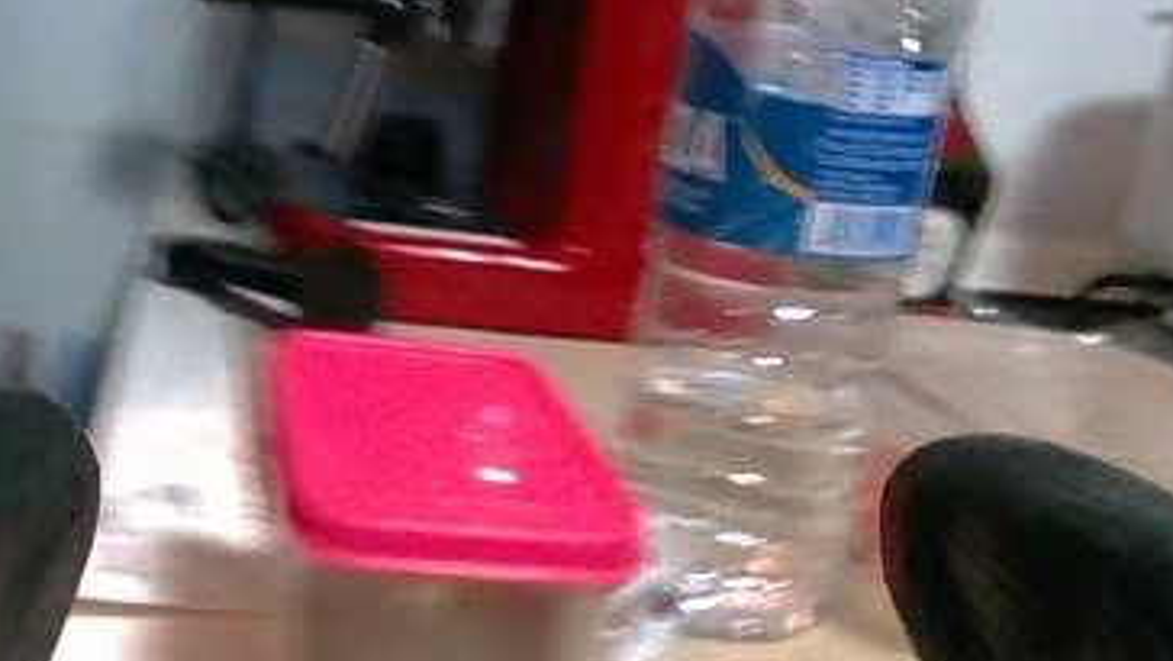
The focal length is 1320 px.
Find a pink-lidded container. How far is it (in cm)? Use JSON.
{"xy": [462, 520], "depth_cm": 20.9}
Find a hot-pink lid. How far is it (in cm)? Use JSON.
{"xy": [426, 456], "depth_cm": 22.9}
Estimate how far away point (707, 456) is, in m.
0.313
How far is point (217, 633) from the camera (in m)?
0.293
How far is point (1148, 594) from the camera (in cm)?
7.2
